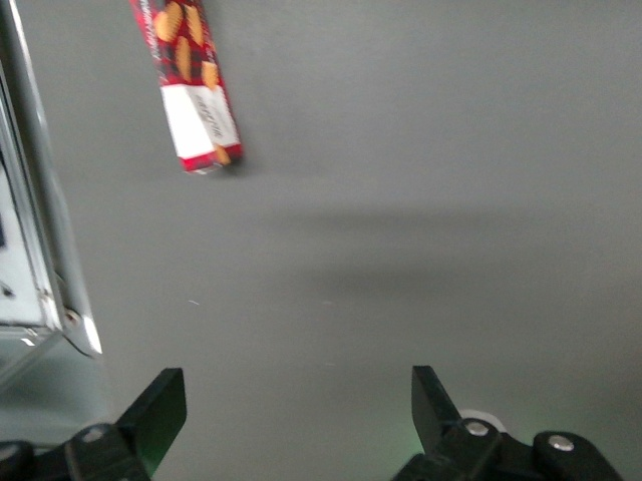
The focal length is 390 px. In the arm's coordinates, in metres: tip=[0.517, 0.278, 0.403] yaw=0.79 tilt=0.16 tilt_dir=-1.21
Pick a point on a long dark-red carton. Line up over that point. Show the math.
Long dark-red carton: at (192, 90)
Where the gripper would land: (332, 195)
Gap right in the image ≈ -0.151 m
Gap up in the image ≈ 0.134 m
Image right, in the arm's axes = (cos(yaw), sin(yaw)) = (cos(0.79), sin(0.79)) = (0.704, 0.710)
Image up, in the arm's axes = (-sin(yaw), cos(yaw)) = (-0.710, 0.704)
Move = gap right * image right + gap up * image up = -0.151 * (0.704, 0.710) + 0.134 * (-0.710, 0.704) = (-0.201, -0.013) m
New position = tip + move = (0.517, 0.278) + (-0.201, -0.013) = (0.316, 0.265) m
Distance to move = sqrt((-0.201)^2 + (-0.013)^2) = 0.201 m
Lined up to begin with (within 0.02 m)? 0.201 >= 0.02, so no
